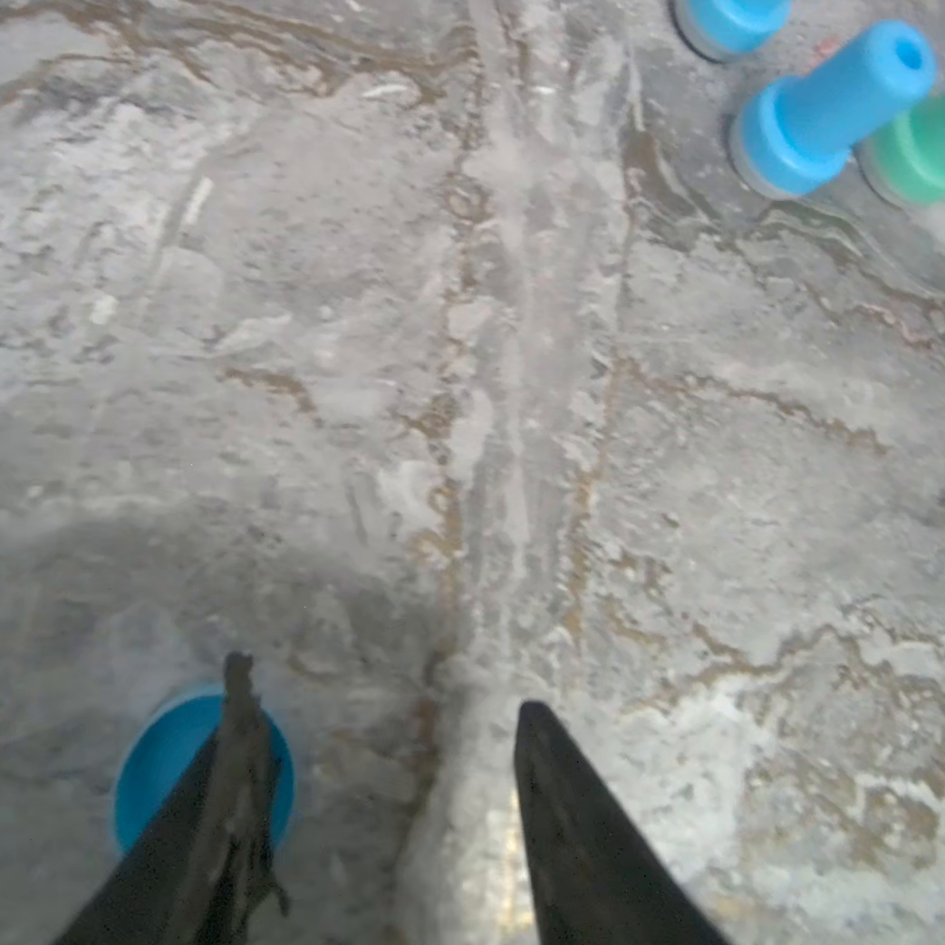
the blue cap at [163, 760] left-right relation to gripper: left
